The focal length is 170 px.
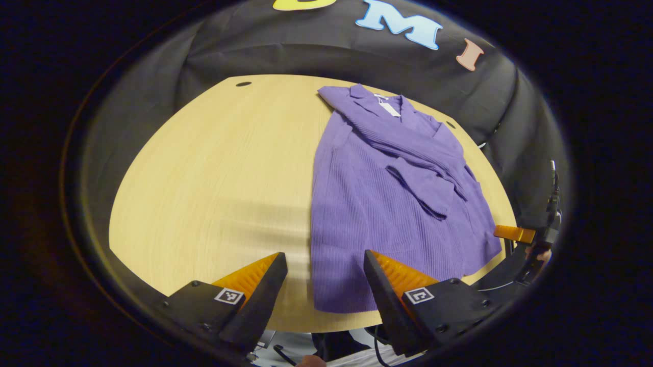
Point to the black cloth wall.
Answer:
[285,56]

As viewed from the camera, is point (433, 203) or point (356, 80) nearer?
point (433, 203)

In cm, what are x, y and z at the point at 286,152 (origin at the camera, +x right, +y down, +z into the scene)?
(-6.2, -6.1, 24.2)

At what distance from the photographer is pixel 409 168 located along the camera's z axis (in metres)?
0.252

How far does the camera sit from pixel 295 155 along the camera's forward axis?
0.240 m

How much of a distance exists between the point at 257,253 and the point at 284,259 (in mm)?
35

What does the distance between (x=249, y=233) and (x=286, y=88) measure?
0.494m

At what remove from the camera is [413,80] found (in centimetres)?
53.8

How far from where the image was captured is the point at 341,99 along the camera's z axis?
354 mm

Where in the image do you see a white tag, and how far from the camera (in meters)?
(390,108), 0.404 meters

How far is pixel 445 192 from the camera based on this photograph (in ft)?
0.745

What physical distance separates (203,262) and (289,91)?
1.685ft

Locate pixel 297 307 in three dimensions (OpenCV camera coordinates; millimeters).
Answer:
(-29, 137, 118)

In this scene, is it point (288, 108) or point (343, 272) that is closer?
point (343, 272)

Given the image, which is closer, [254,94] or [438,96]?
[254,94]

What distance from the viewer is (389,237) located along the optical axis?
0.174m

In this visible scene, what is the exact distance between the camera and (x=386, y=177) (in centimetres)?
22.8

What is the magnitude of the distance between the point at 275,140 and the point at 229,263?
220 millimetres

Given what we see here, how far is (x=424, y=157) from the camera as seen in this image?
25.6 centimetres

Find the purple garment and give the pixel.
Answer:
(377, 204)

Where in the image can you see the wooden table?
[214,173]
